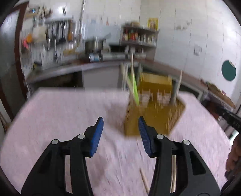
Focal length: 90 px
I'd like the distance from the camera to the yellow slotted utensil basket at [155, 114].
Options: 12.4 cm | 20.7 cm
20.7 cm
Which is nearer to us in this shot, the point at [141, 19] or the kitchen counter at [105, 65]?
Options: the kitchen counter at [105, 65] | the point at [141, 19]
the kitchen counter at [105, 65]
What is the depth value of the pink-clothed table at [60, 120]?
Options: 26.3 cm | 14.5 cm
26.3 cm
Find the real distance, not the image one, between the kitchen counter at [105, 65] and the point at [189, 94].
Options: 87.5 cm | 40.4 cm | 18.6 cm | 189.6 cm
87.5 cm
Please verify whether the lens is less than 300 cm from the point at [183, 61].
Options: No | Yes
Yes
